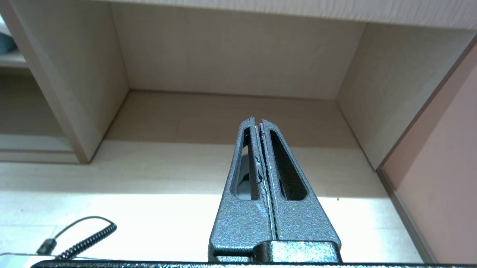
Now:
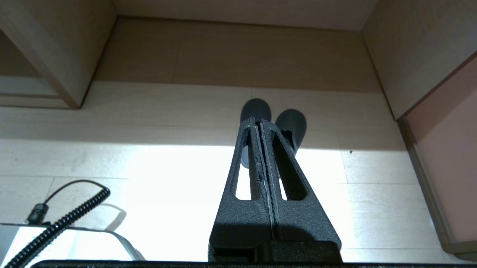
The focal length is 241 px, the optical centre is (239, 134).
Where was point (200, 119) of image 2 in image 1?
[198, 172]
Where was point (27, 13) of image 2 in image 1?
[65, 84]
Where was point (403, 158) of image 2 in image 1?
[386, 204]
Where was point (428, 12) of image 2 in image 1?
[382, 82]
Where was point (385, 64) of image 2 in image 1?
[358, 124]
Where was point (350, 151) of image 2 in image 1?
[337, 198]
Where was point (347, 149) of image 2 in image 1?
[334, 197]
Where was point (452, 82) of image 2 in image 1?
[411, 133]
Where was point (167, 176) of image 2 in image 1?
[165, 225]
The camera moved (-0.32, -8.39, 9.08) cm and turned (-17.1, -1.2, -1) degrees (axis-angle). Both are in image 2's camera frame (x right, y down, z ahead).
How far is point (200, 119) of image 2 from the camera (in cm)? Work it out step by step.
Match in image 1: (198, 172)
Lens distortion: small
Corrected for the turn = (198, 172) rotated by (17.1, 1.2, 1) degrees = (203, 99)
Shift in y = 99 - 119 = -20 px
Pixels from centre = 99 - 134 = -35 px
Depth = (focal length · move down - pixels from centre · move ahead) / shift = (241 · (-8.39) - (-35) · 9.08) / (-20) = (-2021.99 - (-317.8)) / (-20) = -1704.19 / (-20) = 85.2 cm
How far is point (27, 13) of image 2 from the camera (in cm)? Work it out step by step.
Match in image 1: (65, 84)
Lens distortion: small
Corrected for the turn = (65, 84) rotated by (17.1, 1.2, 1) degrees = (54, -1)
Shift in x = 54 - 27 = 27 px
Pixels from centre = 54 - 239 = -185 px
Depth = (focal length · move right - pixels from centre · move ahead) / shift = (241 · (-0.32) - (-185) · 9.08) / 27 = (-77.12 - (-1679.8)) / 27 = 1602.68 / 27 = 59.4 cm
